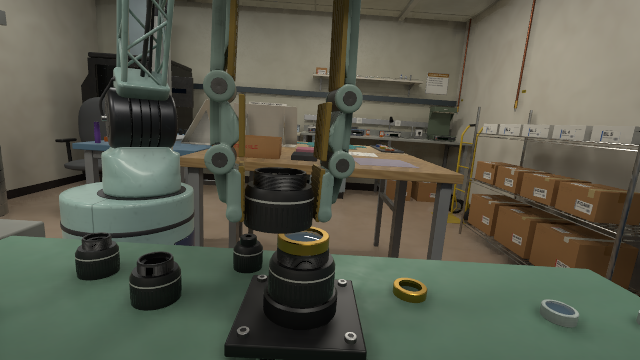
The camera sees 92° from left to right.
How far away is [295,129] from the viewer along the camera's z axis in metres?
2.166

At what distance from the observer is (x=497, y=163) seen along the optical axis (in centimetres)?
292.1

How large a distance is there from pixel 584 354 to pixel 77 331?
0.430 meters

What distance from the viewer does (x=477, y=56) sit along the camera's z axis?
4.212 m

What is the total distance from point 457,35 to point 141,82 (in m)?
5.017

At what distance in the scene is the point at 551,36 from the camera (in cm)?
287.1

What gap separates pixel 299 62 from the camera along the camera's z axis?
4.678 m

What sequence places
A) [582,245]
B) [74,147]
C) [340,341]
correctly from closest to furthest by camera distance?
[340,341] < [74,147] < [582,245]

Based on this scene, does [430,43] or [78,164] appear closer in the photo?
[78,164]

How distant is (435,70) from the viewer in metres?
4.713

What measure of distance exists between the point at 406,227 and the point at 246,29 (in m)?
3.621

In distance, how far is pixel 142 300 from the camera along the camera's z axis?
11.26 inches

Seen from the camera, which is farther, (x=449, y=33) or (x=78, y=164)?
(x=449, y=33)

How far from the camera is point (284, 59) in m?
4.669

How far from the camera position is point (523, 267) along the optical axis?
1.429ft

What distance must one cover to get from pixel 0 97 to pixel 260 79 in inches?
115.21

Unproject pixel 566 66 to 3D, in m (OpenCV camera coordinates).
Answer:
(2.124, -0.978, 2.673)

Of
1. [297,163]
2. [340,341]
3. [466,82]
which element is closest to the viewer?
[340,341]

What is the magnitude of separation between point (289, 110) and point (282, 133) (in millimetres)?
191

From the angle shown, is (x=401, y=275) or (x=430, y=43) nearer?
(x=401, y=275)

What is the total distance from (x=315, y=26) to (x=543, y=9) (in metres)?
2.804

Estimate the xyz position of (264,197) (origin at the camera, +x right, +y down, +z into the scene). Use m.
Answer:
(-0.040, 0.012, 0.221)

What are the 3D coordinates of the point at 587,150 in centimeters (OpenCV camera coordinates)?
(208.2, -23.0, 241.5)
